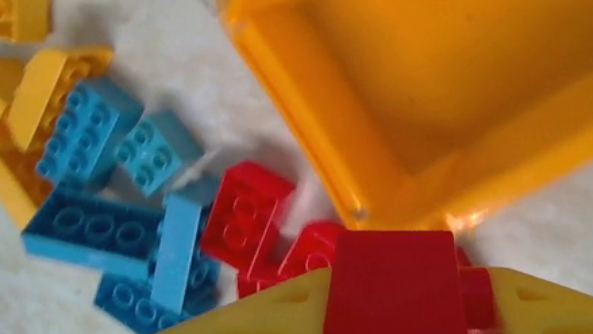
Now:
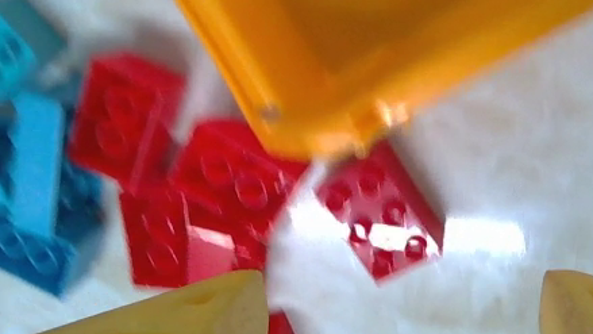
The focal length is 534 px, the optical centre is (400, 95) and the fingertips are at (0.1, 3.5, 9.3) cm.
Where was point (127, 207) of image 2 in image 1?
[243, 291]
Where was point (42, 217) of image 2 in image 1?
[175, 295]
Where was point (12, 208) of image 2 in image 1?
[152, 286]
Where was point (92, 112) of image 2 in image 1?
[221, 212]
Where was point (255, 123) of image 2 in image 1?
[348, 221]
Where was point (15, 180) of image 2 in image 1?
[156, 263]
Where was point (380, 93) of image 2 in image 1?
[449, 206]
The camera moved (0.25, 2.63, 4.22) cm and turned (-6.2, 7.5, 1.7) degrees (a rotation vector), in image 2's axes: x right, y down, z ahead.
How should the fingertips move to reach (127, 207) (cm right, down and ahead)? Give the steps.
In image 1: (243, 291)
Lens distortion: small
Corrected for the turn = (243, 291) rotated by (6.2, -7.5, -1.7) degrees = (176, 241)
Disparity in x = 176 - 127 = 49 px
Pixels from centre = 176 - 400 = -224 px
Depth = (focal length * move right - pixels from centre * move ahead) / disparity = (534 * 0.25 - (-224) * 4.22) / 49 = (133.5 - (-945.28)) / 49 = 1078.78 / 49 = 22.0 cm
Right of the camera ~ -11.4 cm
Down from the camera ~ 4.7 cm
Offset = (right, down, depth) - fingertips = (-11.4, 4.7, 22.0) - (0.1, 3.5, 9.3) = (-11.5, 1.2, 12.7) cm
Would the fingertips close on that exact spot? no
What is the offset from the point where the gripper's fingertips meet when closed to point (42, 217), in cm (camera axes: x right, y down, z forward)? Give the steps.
In image 1: (175, 295)
Lens distortion: small
Corrected for the turn = (175, 295) rotated by (6.2, -7.5, -1.7) degrees = (103, 250)
Disparity in x = 103 - 42 = 61 px
Pixels from centre = 103 - 400 = -297 px
Depth = (focal length * move right - pixels from centre * move ahead) / disparity = (534 * 0.25 - (-297) * 4.22) / 61 = (133.5 - (-1253.34)) / 61 = 1386.84 / 61 = 22.7 cm
Right of the camera ~ -15.5 cm
Down from the camera ~ 5.2 cm
Offset = (right, down, depth) - fingertips = (-15.5, 5.2, 22.7) - (0.1, 3.5, 9.3) = (-15.6, 1.7, 13.4) cm
Would the fingertips close on that exact spot? no
